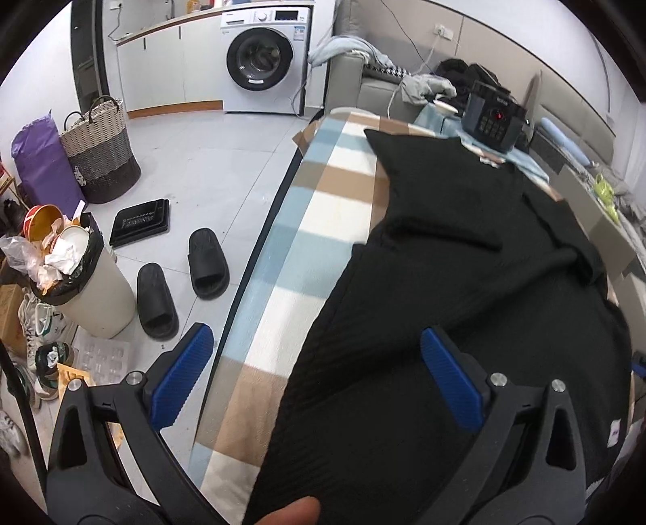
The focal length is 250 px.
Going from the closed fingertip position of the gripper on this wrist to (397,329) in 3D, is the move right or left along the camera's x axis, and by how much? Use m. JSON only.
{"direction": "right", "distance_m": 0.050}

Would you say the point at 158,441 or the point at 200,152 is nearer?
the point at 158,441

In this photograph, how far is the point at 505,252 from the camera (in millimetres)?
204

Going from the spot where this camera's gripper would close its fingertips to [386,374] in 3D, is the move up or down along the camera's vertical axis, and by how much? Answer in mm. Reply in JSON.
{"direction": "down", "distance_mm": 33}

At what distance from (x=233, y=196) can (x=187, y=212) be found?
201 mm

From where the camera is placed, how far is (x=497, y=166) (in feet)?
1.293

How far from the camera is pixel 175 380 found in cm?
6.4

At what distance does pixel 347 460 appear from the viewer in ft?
0.313

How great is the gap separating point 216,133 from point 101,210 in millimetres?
859

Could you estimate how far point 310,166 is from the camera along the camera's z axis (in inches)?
11.32

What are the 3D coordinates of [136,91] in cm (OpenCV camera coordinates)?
(-160.7, -150.1, 146.4)

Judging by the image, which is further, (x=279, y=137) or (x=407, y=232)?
(x=279, y=137)

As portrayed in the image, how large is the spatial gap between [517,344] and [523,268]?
93mm

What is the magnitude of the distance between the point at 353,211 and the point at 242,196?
846 millimetres

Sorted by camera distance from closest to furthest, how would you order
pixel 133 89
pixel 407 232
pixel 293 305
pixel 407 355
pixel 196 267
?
pixel 407 355 → pixel 293 305 → pixel 407 232 → pixel 196 267 → pixel 133 89

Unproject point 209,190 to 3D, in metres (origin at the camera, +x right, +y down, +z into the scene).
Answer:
(-0.451, -0.285, 1.002)

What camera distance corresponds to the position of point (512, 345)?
0.139m

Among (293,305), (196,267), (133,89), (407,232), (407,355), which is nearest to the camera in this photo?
(407,355)

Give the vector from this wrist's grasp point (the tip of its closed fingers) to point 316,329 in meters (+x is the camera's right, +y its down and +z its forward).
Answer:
(0.002, 0.006, 0.005)

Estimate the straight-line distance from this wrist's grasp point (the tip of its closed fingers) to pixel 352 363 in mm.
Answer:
31

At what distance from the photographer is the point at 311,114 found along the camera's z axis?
1581mm

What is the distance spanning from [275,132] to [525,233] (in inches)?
58.44

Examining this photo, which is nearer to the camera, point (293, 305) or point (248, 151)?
point (293, 305)

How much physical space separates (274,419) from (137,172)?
1.394m

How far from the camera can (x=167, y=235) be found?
0.821 m

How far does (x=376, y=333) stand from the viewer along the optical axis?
13.6 cm

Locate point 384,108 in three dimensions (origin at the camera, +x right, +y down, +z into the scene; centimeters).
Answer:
(41.8, -86.8, 125.0)
